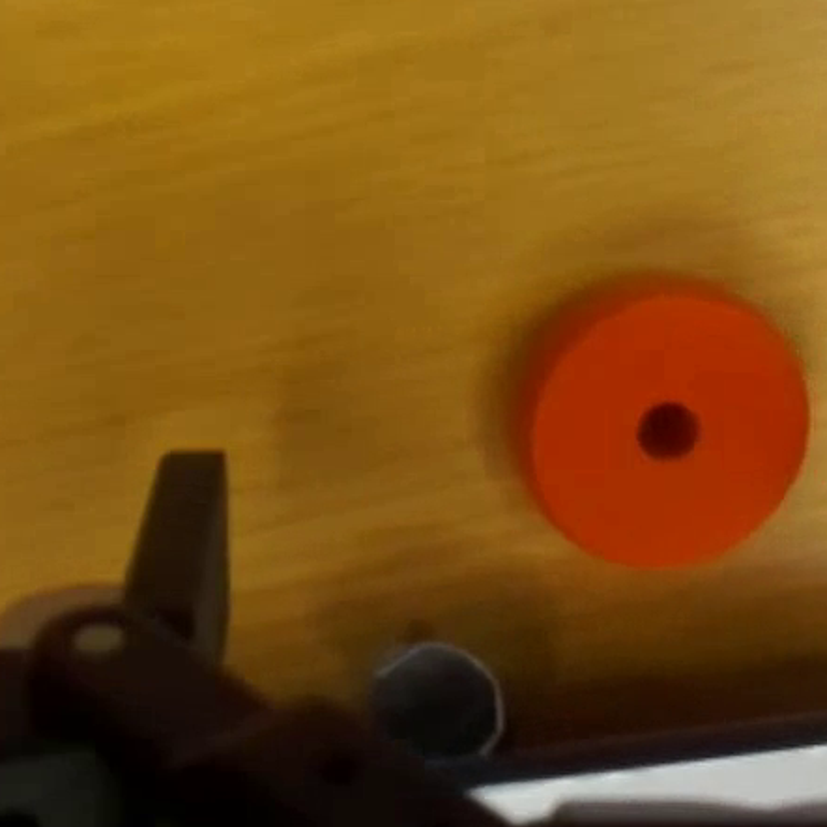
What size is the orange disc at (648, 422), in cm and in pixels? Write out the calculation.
Physical size ~ 3.7 cm
Edges: (519, 422), (807, 422)
Apparent size = 807 - 519 = 288 px
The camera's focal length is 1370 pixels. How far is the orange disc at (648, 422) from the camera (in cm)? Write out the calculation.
Depth = focal length * physical size / apparent size = 1370 * 3.7 / 288 = 17.6 cm
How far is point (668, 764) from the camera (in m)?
0.171
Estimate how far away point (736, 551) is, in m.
0.188
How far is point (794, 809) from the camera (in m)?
0.174
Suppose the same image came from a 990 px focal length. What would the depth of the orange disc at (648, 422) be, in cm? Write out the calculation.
Depth = focal length * physical size / apparent size = 990 * 3.7 / 288 = 12.7 cm
